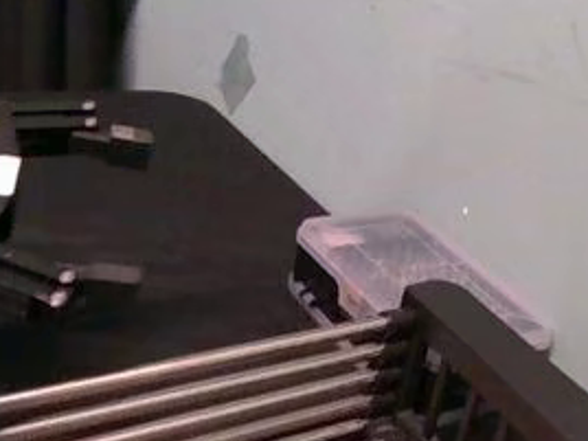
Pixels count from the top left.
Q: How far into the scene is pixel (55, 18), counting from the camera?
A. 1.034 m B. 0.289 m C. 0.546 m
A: A
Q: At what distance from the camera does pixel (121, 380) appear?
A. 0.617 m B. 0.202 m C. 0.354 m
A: C
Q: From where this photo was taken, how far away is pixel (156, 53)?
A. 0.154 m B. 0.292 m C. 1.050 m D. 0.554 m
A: C
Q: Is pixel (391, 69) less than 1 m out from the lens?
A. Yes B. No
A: A
